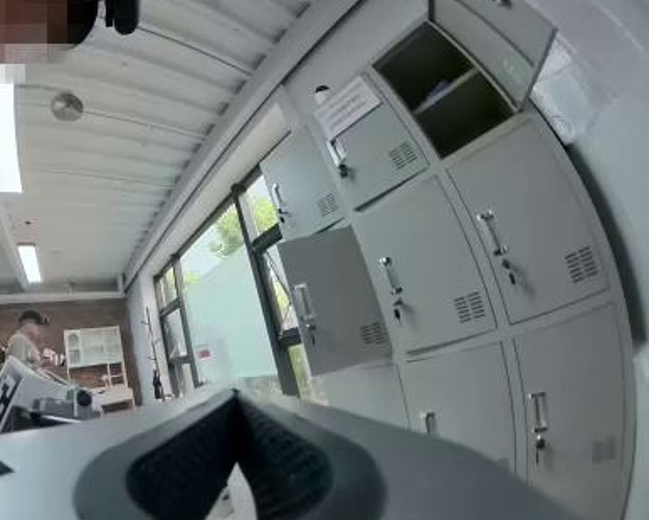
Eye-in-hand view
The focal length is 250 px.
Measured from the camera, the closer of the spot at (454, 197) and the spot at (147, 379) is the spot at (454, 197).
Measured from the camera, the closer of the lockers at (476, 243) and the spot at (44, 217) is the lockers at (476, 243).
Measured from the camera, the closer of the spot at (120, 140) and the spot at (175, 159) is the spot at (120, 140).
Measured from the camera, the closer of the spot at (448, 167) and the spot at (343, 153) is the spot at (448, 167).
